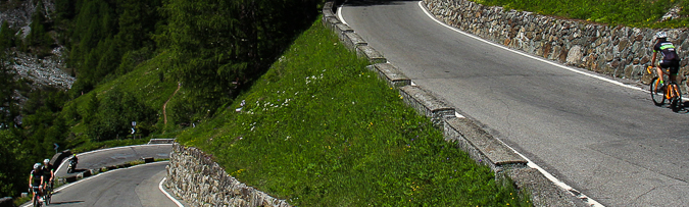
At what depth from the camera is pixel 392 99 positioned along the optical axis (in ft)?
41.8

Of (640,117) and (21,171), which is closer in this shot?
(640,117)

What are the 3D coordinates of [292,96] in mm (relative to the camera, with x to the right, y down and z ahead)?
(-1460, -198, 17719)

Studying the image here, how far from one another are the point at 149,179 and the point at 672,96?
29.5 meters

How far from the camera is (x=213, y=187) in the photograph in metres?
17.2

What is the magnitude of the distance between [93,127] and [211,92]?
157ft

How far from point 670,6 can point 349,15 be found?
60.1 feet

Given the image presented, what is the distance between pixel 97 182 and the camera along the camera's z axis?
3695cm

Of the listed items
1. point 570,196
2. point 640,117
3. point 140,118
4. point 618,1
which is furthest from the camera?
point 140,118

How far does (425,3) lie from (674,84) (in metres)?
26.4

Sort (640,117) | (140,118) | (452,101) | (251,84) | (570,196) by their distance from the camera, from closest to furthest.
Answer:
(570,196) → (640,117) → (452,101) → (251,84) → (140,118)

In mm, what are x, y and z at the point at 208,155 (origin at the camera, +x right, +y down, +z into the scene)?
(-3981, 1533, 18455)

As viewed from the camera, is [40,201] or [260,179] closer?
[260,179]

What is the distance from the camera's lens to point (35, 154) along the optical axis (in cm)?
6988

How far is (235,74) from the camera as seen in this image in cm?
2919

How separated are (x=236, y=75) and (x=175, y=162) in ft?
19.1

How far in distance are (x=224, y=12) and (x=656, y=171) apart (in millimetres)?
22858

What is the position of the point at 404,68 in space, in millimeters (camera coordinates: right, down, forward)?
(1752, -1002, 18184)

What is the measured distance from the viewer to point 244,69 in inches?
1137

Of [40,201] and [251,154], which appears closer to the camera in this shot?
[251,154]

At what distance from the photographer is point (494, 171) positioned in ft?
25.1

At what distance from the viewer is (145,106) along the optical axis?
238 ft

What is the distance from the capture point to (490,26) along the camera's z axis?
24080mm
